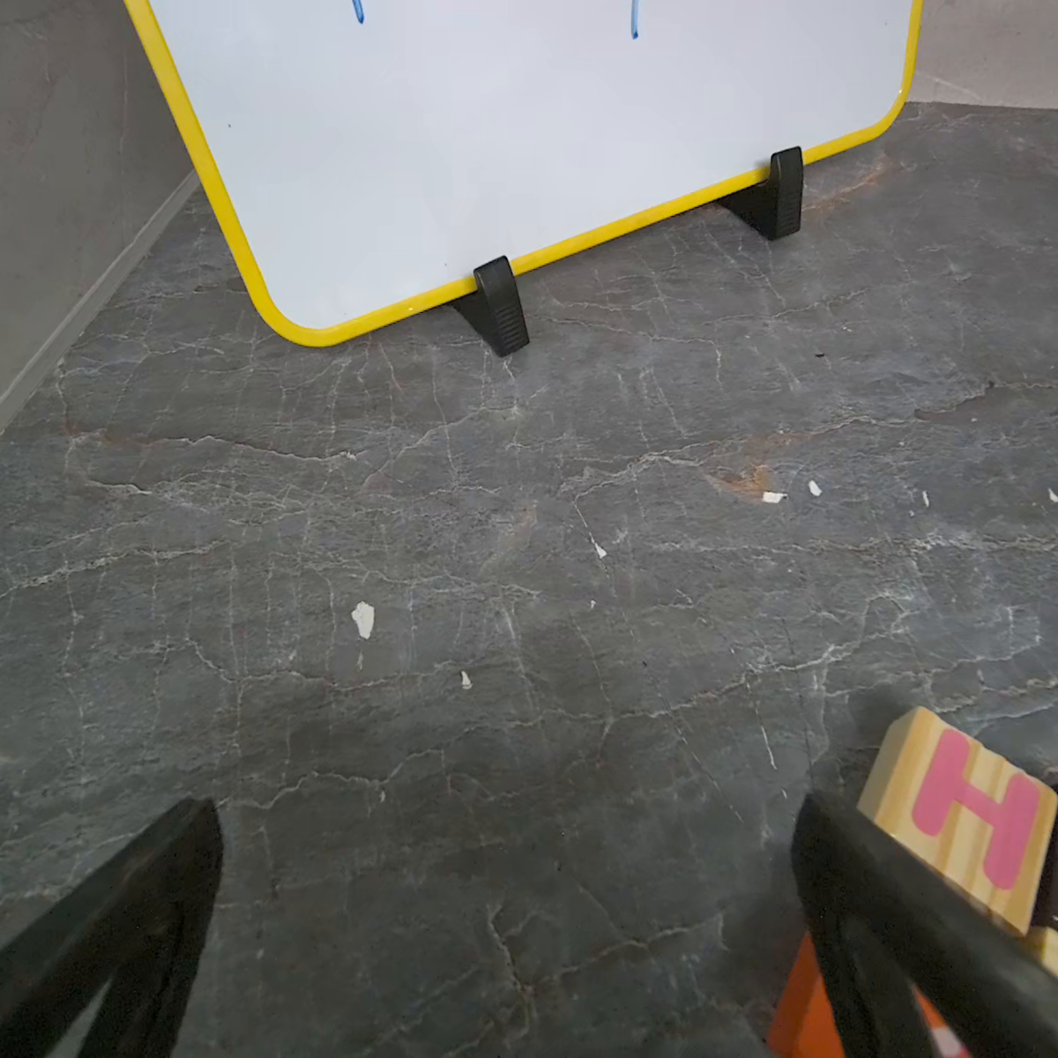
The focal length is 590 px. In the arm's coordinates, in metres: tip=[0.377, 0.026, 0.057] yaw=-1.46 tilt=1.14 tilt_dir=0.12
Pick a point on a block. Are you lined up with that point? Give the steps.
Block: pixel (969, 813)
Spot straight below the gripper: (511, 884)
Error right in the picture ≈ 0.098 m
Error up in the picture ≈ 0.010 m
Picture right, in the arm's axes = (cos(yaw), sin(yaw)) = (cos(-1.46), sin(-1.46)) = (0.111, -0.994)
Picture up, in the arm's axes = (-sin(yaw), cos(yaw)) = (0.994, 0.111)
Move = error right × picture right + error up × picture up = 0.098 × (0.111, -0.994) + 0.010 × (0.994, 0.111) = (0.021, -0.096) m
Target = tip + move = (0.377, 0.026) + (0.021, -0.096) = (0.398, -0.070) m
Distance to move = √(0.021² + (-0.096)²) = 0.098 m
Lined up (within 0.02 m)? 0.098 ≥ 0.02, so no
